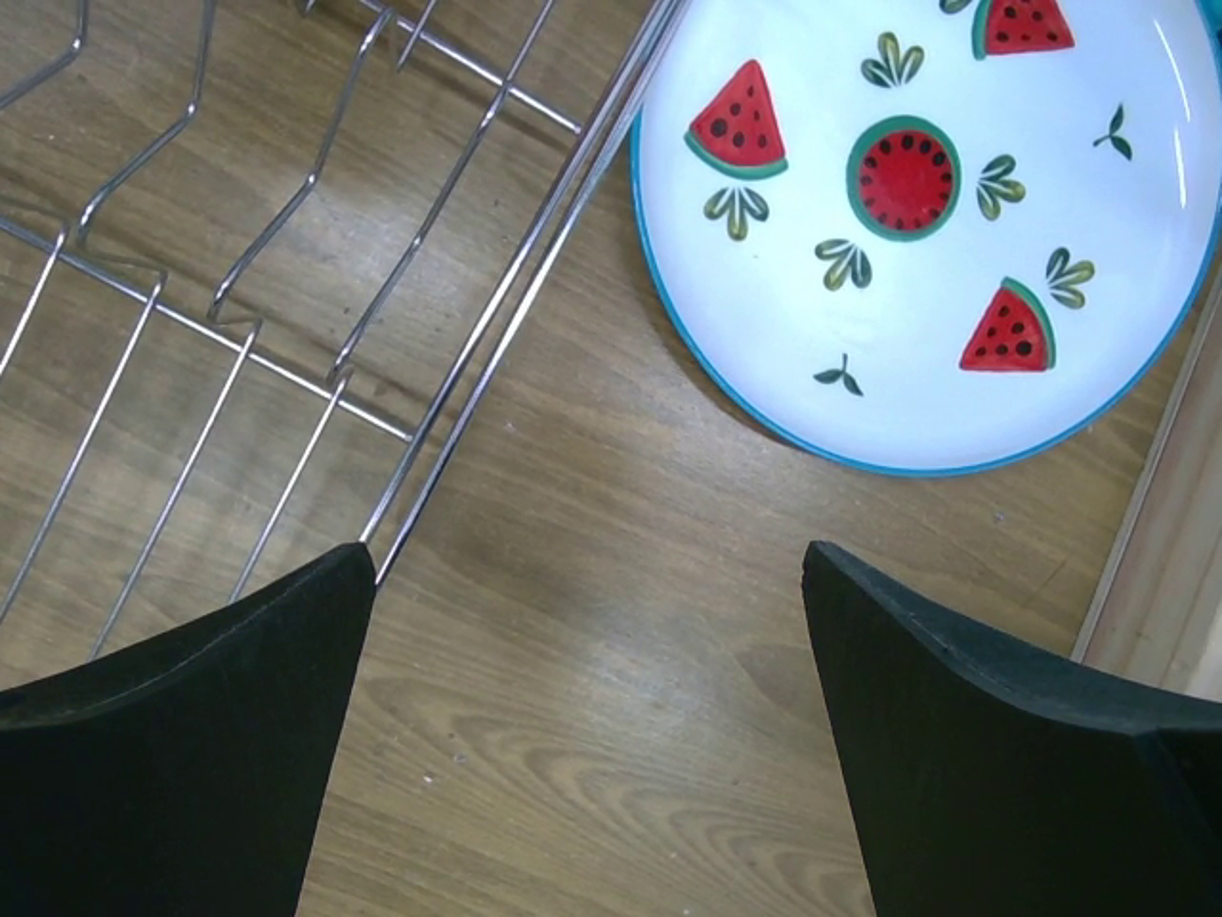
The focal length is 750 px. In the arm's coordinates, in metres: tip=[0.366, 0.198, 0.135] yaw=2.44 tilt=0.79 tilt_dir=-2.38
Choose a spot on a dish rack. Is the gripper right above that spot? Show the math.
Dish rack: at (69, 247)
Where the gripper would land: (565, 491)
Error right in the picture ≈ -0.160 m
Error up in the picture ≈ 0.084 m
Picture right, in the arm's axes = (cos(yaw), sin(yaw)) = (cos(2.44), sin(2.44)) = (-0.764, 0.645)
Picture up, in the arm's axes = (-sin(yaw), cos(yaw)) = (-0.645, -0.764)
Move = error right × picture right + error up × picture up = -0.160 × (-0.764, 0.645) + 0.084 × (-0.645, -0.764) = (0.068, -0.167) m
Goal = tip + move = (0.366, 0.198) + (0.068, -0.167) = (0.434, 0.031) m
Distance to move = √(0.068² + (-0.167)²) = 0.180 m
Lined up (within 0.02 m)? 0.180 ≥ 0.02, so no
